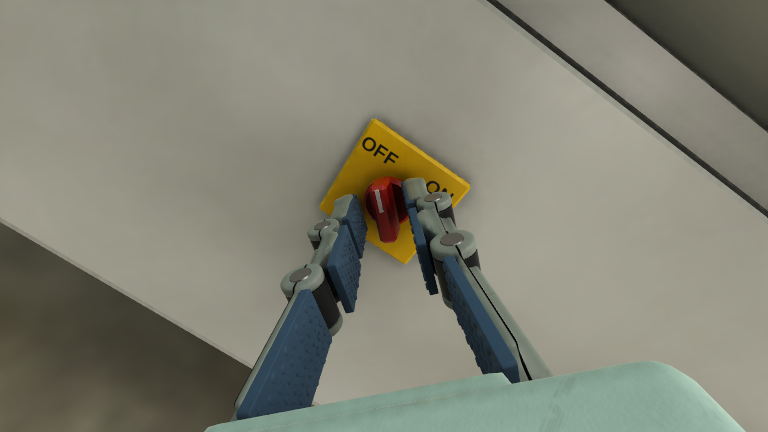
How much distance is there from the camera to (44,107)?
0.23m

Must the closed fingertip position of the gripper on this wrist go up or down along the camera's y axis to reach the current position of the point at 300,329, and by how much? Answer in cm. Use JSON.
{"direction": "down", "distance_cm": 3.2}

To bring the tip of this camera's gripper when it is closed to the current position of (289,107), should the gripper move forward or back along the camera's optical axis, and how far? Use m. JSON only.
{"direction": "forward", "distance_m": 0.027}

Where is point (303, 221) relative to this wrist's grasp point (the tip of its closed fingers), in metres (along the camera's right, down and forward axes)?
(-0.057, 0.001, 0.059)

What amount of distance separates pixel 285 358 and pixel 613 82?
0.21 metres

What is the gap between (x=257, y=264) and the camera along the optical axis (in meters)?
0.25

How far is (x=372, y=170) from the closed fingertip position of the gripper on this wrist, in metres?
0.04

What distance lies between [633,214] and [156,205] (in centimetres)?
32.6

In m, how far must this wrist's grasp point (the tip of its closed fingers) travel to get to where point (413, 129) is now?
0.06

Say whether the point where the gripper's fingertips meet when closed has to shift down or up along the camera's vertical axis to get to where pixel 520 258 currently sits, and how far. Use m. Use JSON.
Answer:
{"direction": "down", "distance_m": 0.025}

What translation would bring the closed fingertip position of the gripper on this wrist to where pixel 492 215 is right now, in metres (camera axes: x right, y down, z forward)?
(0.069, -0.003, 0.034)

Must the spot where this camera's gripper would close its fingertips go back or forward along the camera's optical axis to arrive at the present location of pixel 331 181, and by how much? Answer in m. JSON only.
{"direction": "forward", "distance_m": 0.043}

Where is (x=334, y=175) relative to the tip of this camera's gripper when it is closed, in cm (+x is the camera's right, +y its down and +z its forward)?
(-3.2, -2.9, 4.1)

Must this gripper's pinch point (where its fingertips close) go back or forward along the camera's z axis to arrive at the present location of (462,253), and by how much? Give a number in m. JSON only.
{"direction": "back", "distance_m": 0.066}

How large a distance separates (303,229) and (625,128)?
20.5cm

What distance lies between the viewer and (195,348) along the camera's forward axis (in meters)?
0.59

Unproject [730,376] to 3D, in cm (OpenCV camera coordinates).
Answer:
(24.0, 11.1, 22.3)

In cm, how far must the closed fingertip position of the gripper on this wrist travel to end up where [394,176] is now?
3.9

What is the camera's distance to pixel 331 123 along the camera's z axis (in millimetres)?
197

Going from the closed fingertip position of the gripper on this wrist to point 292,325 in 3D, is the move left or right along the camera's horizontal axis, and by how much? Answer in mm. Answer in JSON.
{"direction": "left", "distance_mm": 27}
